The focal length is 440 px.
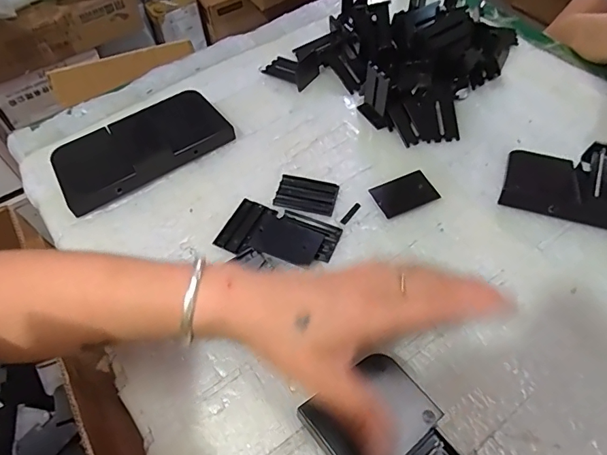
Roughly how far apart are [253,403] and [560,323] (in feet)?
0.783

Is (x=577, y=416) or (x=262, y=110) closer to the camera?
(x=577, y=416)

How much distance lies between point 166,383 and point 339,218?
0.196 m

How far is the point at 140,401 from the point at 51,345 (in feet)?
0.261

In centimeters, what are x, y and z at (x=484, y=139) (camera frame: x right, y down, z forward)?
(18.2, -8.8, 44.4)

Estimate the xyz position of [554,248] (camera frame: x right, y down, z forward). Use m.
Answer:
(0.212, 0.018, 0.374)

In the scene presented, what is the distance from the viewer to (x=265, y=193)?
1.353ft

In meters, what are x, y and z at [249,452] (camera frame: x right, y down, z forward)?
(-0.036, 0.151, 0.298)

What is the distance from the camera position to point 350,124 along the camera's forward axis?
46.8cm

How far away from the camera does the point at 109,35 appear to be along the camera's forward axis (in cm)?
145.2

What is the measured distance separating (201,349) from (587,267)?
12.48 inches

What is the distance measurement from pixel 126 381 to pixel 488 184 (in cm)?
35.2

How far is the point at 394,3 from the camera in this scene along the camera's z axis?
0.609m

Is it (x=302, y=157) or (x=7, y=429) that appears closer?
(x=302, y=157)

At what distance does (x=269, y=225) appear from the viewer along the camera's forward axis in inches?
15.40

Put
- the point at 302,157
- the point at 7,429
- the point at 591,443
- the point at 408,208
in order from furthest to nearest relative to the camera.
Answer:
1. the point at 7,429
2. the point at 302,157
3. the point at 408,208
4. the point at 591,443

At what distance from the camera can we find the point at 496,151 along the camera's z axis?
43.4 centimetres

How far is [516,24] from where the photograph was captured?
0.560 meters

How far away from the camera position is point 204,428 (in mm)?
307

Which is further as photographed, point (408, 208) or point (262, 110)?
point (262, 110)

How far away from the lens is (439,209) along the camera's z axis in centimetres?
40.1

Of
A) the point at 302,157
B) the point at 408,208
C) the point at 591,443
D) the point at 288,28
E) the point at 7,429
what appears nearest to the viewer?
the point at 591,443

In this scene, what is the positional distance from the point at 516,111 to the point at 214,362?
390 mm
